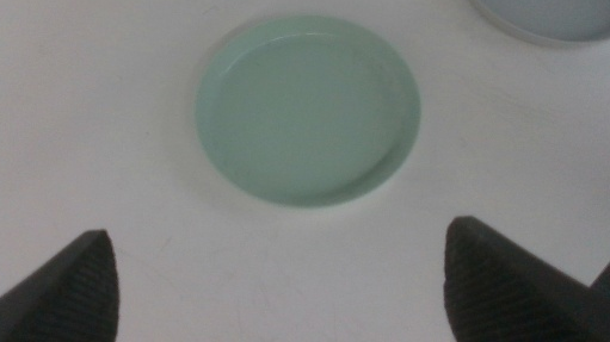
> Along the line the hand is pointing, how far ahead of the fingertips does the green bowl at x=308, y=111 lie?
13.4 inches
